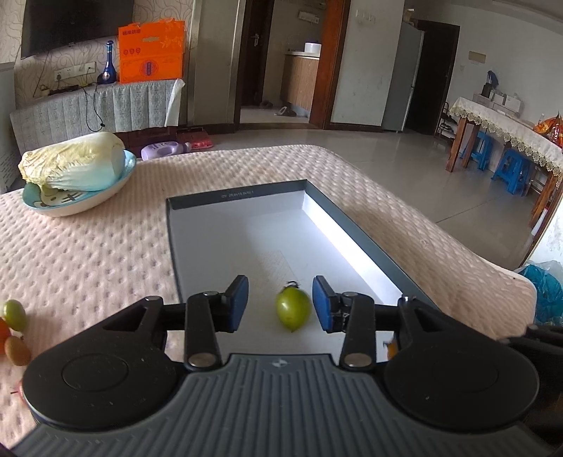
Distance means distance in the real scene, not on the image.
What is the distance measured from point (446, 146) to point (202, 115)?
3269 millimetres

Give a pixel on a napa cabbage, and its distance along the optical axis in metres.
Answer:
(75,165), 0.273 metres

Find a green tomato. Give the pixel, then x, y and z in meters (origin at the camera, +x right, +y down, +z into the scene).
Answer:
[292,309], at (0.009, 0.065, 0.184)

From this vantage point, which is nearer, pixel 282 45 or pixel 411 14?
pixel 411 14

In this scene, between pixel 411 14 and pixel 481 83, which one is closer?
pixel 411 14

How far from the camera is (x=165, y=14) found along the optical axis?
1327 mm

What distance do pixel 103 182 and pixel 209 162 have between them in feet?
0.629

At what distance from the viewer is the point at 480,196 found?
188.5 cm

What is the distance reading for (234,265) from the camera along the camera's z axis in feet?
0.809

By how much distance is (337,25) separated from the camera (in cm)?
194.9

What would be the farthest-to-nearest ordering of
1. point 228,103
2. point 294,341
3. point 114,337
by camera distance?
1. point 228,103
2. point 294,341
3. point 114,337

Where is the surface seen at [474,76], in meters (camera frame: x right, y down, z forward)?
(2.856, -2.130, 2.645)

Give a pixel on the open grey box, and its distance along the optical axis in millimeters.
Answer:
[246,225], 294 millimeters

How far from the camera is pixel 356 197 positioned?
0.399 meters

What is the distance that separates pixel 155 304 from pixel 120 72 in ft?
5.516

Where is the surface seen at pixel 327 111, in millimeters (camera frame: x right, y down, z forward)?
(468, -1100, 2481)

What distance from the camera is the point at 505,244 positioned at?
1320 millimetres

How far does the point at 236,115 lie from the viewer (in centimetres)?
207.5

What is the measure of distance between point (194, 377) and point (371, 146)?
2.677 meters

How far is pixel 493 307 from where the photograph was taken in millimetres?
217
